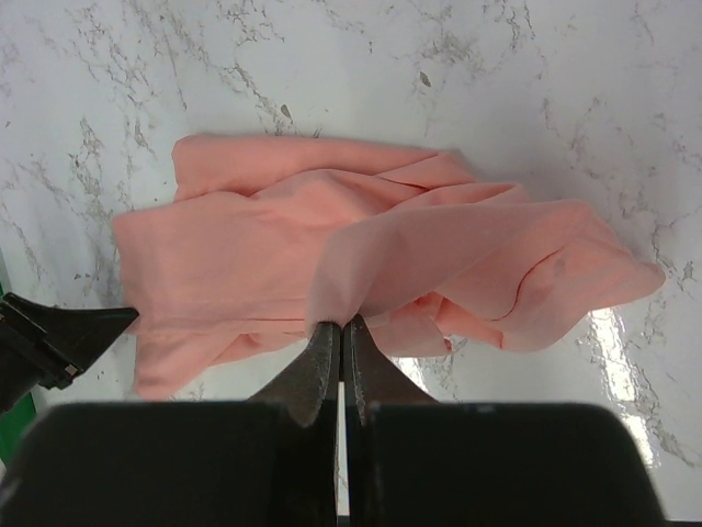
Query: Estimate the distance from the camera to the spot at (308,160). (in centimeters) Leave out the unit.
Result: 36.7
Query: Okay, how far behind the spot at (532,270) does the spot at (543,172) sit (centimeters)? Leave out the unit.
Result: 4.1
Query: Guess how far the spot at (509,73) is from the lens. (in centimeters) Leave out the unit.
Result: 30.7
Query: At what distance from the camera does the spot at (219,377) appear (centimeters)? Leave out the unit.
Result: 45.6
Query: Estimate the distance from the camera to the spot at (403,194). (in centimeters) Leave out the unit.
Result: 33.4
Query: Depth estimate for the spot at (188,266), please. (in centimeters) Leave out the unit.
Result: 43.9
